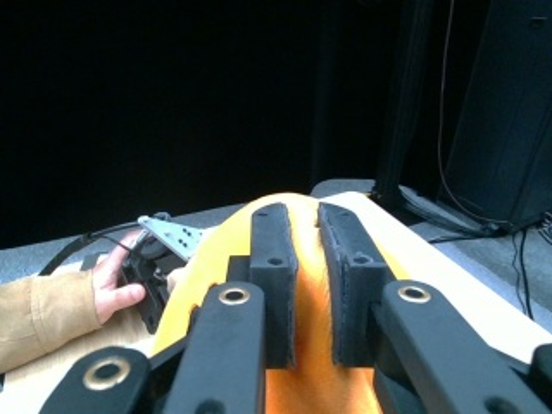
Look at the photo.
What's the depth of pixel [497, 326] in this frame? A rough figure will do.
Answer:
Somewhere near 47 centimetres.
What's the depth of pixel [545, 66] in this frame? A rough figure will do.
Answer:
Somewhere near 127 centimetres.
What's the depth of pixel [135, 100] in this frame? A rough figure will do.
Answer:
Somewhere near 108 centimetres.
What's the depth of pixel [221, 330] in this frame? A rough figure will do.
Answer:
Somewhere near 6 centimetres.
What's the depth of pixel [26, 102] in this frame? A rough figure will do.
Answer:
Somewhere near 95 centimetres.
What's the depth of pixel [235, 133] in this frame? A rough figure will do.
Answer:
Somewhere near 129 centimetres.
